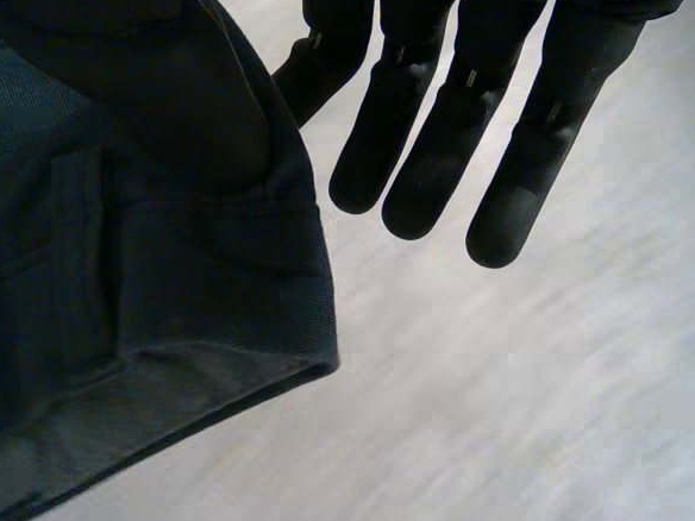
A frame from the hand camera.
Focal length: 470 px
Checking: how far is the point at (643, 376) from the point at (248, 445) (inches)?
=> 21.6 in
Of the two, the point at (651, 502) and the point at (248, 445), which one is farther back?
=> The point at (651, 502)
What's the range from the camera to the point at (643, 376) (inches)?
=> 25.9 in
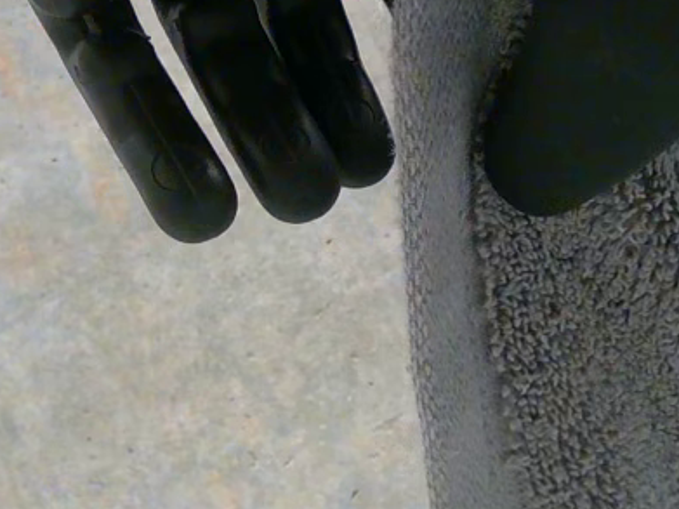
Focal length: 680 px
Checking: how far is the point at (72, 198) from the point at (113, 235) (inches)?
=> 2.0 in
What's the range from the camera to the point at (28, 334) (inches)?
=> 23.7 in
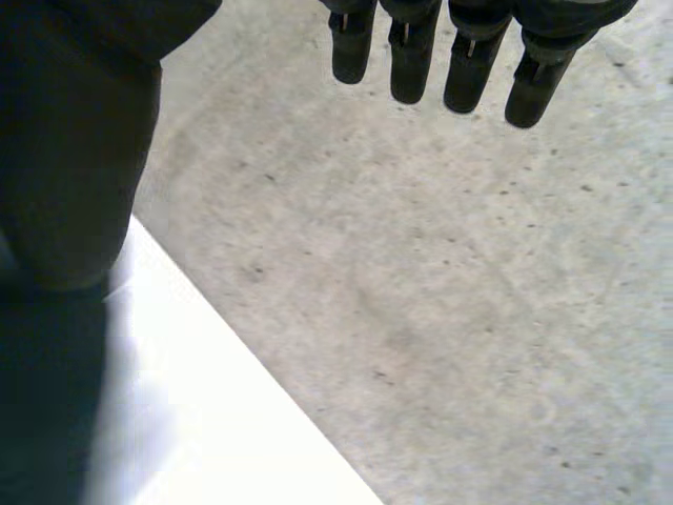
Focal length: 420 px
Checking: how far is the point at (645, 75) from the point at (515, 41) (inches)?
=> 6.0 in
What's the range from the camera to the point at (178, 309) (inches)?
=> 18.0 in
